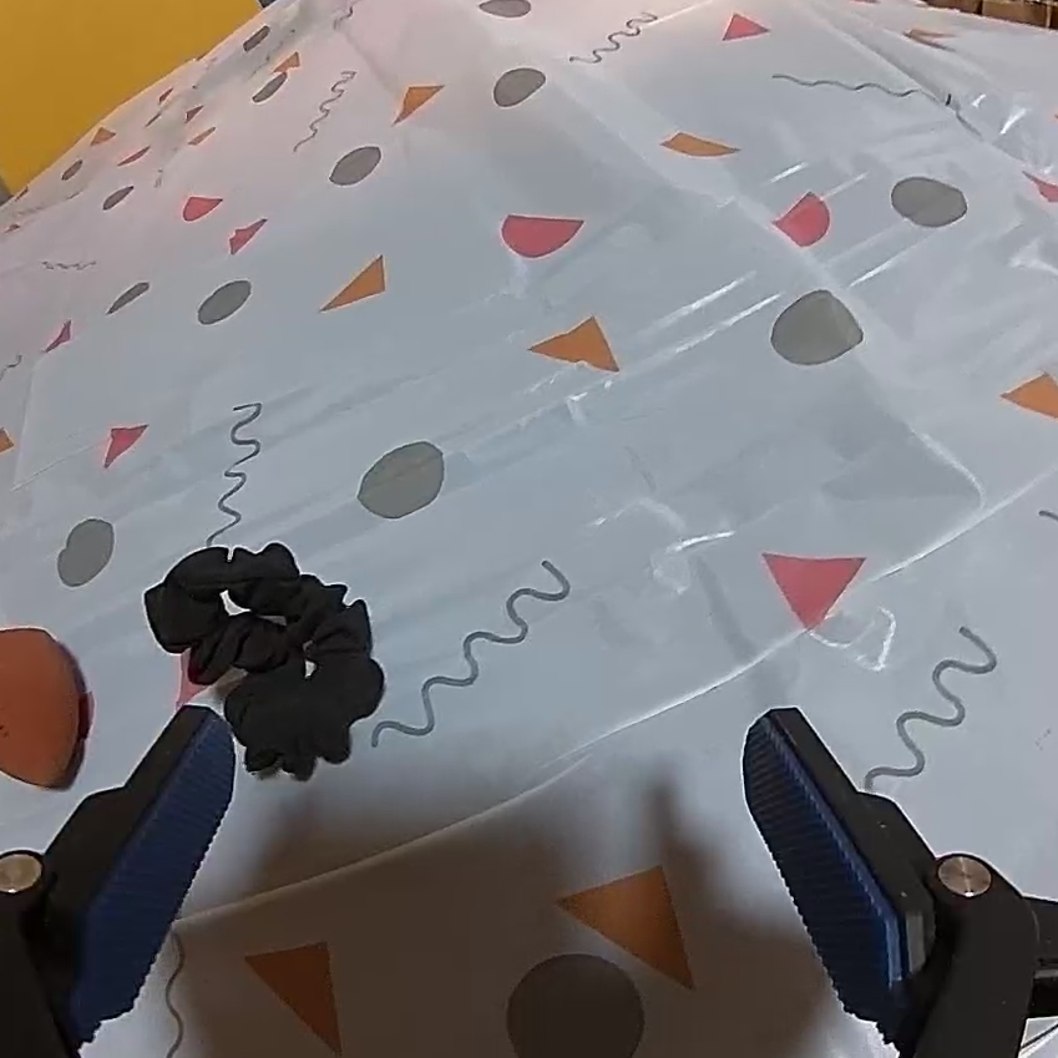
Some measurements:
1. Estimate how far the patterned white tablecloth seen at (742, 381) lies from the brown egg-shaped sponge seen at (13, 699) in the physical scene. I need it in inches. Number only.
10
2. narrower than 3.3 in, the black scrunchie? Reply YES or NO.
YES
